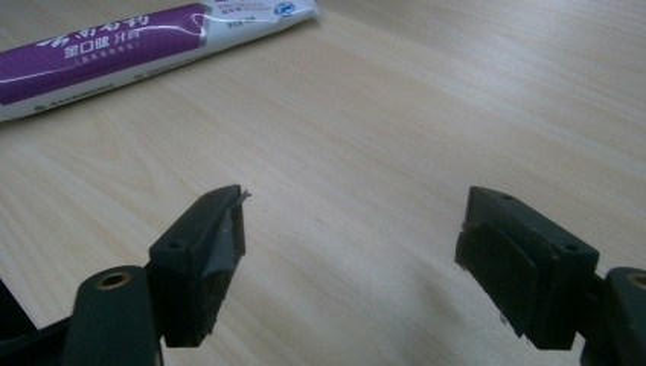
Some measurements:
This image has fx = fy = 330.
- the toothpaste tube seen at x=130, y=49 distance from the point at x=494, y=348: 21.1 centimetres
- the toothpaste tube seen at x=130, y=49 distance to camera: 17.2 centimetres
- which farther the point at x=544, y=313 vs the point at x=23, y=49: The point at x=23, y=49
